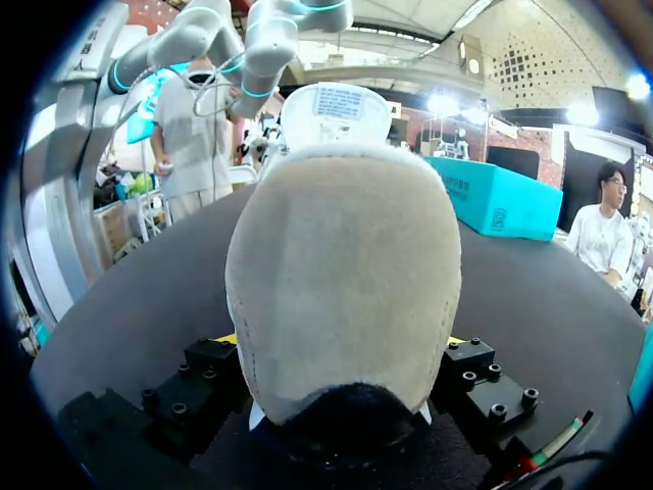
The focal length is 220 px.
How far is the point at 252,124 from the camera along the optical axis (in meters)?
3.722

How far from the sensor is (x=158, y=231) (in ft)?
4.709

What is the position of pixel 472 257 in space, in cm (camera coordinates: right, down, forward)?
(19.2, 1.0, 27.0)

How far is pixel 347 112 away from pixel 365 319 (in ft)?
0.451

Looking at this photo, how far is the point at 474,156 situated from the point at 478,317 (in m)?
6.319

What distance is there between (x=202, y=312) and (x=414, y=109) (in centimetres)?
716.3

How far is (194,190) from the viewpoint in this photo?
745mm

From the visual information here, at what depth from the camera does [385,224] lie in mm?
47

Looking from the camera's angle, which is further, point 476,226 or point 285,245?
point 476,226

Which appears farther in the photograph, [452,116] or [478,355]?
[452,116]

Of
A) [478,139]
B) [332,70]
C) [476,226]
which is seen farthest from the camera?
[332,70]

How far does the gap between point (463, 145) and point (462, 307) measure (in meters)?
4.494

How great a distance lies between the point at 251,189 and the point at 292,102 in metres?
0.666

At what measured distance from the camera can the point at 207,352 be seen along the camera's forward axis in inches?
2.55

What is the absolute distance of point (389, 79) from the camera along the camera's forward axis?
4977 millimetres

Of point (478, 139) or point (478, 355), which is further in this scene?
point (478, 139)

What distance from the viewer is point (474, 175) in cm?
36.8

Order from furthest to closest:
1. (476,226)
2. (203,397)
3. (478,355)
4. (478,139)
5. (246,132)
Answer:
(478,139), (246,132), (476,226), (478,355), (203,397)

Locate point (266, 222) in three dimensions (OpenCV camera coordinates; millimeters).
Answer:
(-18, -7, 49)

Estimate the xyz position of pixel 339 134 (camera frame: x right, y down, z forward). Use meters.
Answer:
(-0.001, -0.080, 0.132)

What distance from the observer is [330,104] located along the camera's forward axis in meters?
0.124

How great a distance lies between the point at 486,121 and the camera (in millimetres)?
4091

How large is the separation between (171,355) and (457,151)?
480.3 centimetres
